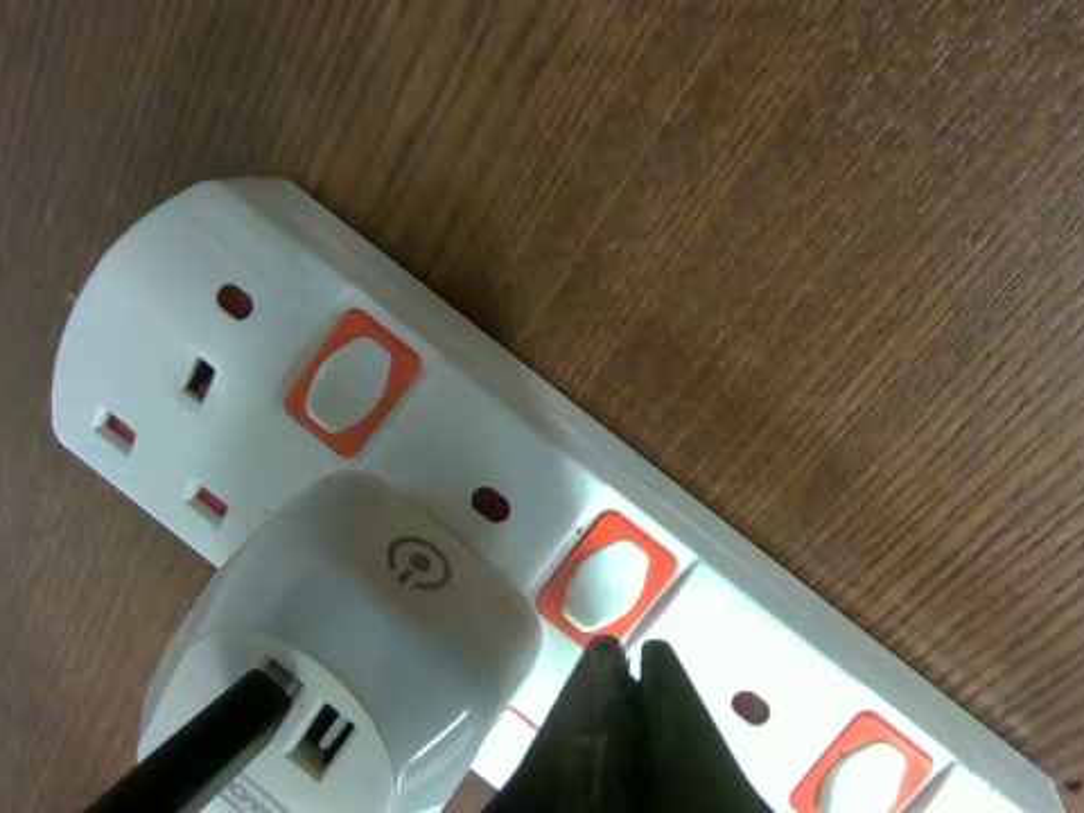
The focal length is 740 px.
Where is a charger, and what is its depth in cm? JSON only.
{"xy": [355, 606], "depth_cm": 10.0}
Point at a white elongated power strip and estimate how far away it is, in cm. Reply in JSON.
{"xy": [269, 364], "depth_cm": 12.8}
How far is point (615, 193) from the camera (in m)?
0.132
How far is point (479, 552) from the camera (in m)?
0.126
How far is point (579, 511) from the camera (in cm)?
12.3
